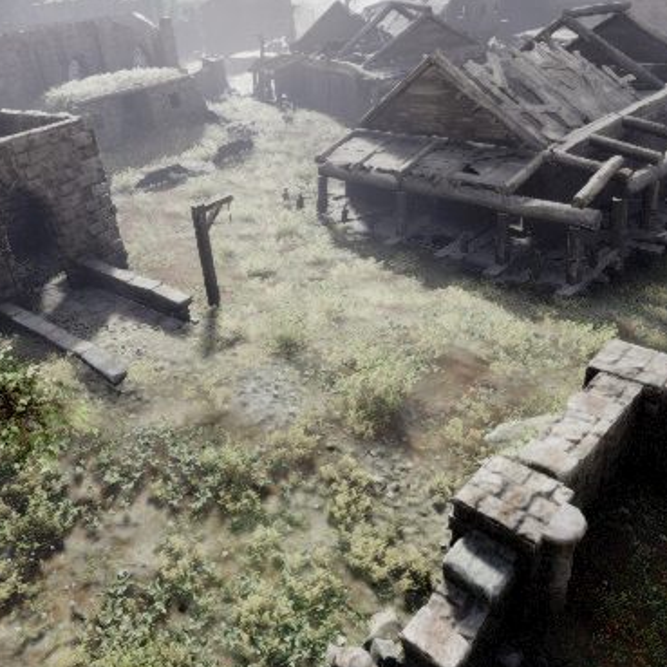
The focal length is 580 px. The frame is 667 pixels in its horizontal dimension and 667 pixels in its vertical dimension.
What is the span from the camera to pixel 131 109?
40061 mm

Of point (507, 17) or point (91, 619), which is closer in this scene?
point (91, 619)

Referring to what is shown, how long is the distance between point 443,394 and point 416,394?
0.66m

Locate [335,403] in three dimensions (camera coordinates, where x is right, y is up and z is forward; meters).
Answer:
(-0.04, -1.59, 13.76)

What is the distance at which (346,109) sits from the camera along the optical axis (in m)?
37.1

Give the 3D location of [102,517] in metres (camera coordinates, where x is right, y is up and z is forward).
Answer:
(-4.43, -3.47, 10.85)

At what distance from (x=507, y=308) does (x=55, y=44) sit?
33.6 metres

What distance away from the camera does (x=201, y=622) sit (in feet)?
30.7

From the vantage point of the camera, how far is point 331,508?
1137 centimetres

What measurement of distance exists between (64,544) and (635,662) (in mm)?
9299

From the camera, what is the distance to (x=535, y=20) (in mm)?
59010

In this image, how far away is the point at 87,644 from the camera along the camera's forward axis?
8.68 metres

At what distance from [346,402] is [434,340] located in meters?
3.34

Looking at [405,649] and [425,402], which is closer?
[405,649]

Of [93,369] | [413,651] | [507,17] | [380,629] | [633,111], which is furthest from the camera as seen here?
[507,17]

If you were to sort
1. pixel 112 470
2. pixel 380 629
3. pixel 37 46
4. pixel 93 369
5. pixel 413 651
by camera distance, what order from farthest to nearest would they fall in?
pixel 37 46, pixel 93 369, pixel 112 470, pixel 380 629, pixel 413 651

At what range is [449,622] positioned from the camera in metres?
8.96

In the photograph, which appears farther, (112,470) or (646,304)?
(646,304)

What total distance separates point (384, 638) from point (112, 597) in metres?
4.40

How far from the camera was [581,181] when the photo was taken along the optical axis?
71.3 ft

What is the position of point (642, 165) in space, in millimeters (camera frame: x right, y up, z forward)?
(12400, 6971, 24858)

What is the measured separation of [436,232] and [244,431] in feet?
44.3

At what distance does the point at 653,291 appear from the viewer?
62.6ft
